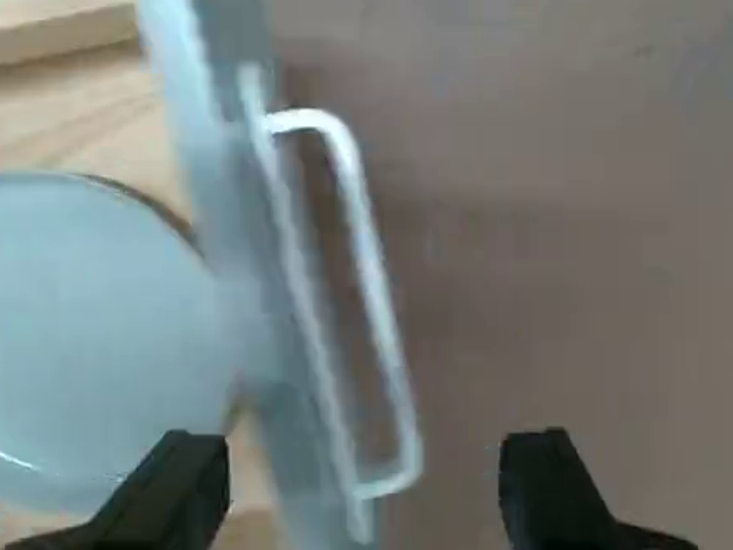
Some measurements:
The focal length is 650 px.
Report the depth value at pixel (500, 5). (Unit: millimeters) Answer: Its depth is about 459mm.
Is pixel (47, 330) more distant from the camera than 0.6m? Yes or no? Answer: No.
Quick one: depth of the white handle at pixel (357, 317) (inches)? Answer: It's about 20.9in away.
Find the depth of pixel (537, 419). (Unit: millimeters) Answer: The depth is 552mm.
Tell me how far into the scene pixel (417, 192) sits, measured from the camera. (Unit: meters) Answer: 0.500m.
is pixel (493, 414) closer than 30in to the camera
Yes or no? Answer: Yes.
